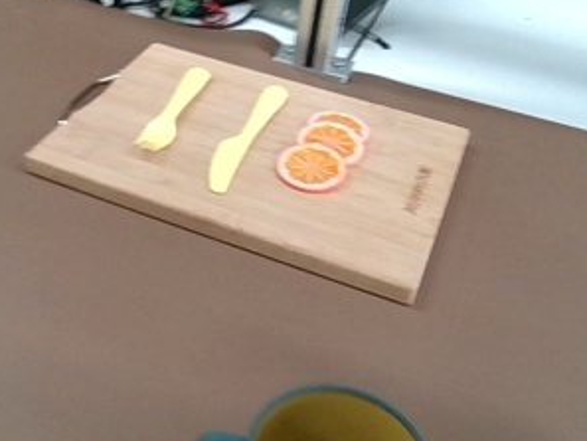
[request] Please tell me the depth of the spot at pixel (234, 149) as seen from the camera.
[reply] 0.657 m
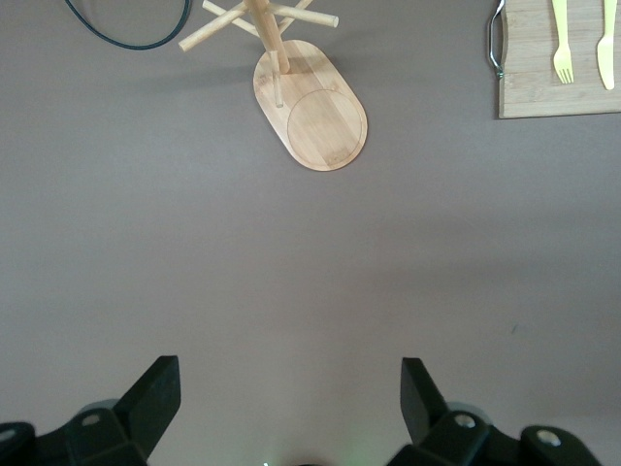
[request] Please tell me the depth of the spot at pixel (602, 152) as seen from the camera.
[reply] 0.608 m
